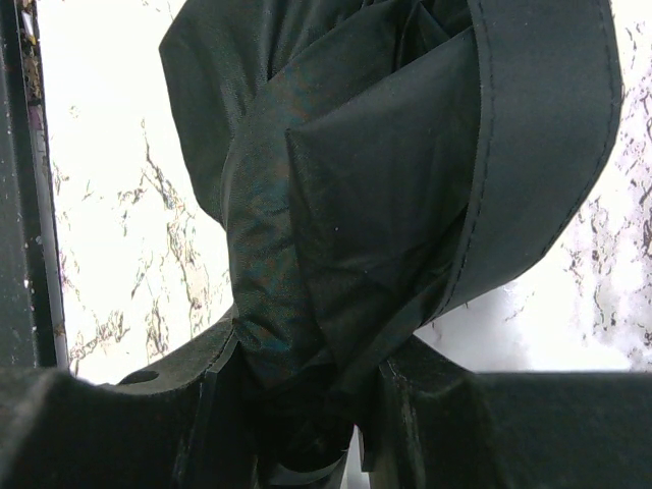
The straight-line distance between pixel (533, 64) and the flat strap at (550, 132) is 12mm.
The estimated depth of the flat strap at (550, 132) from the camera is 72mm.
Measured from the camera, pixel (356, 294) is 84mm away.
